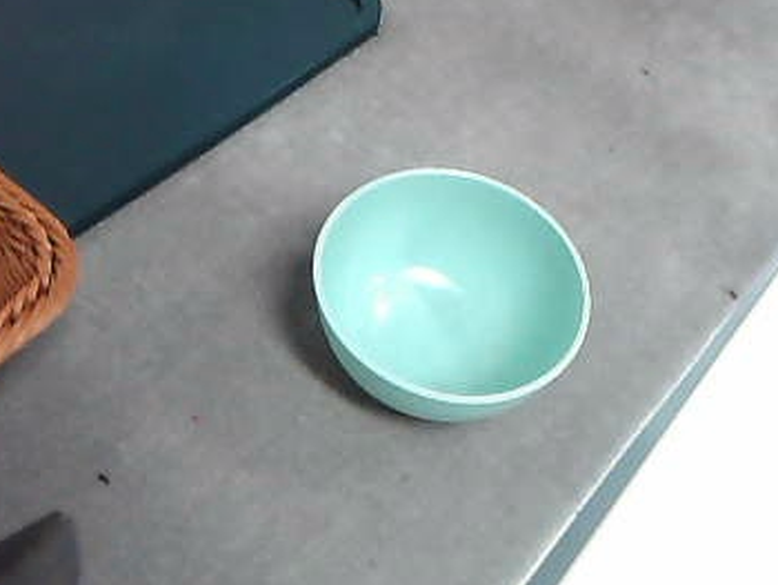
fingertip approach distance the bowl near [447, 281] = 354 millimetres
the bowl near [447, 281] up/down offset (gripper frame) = down by 95 millimetres
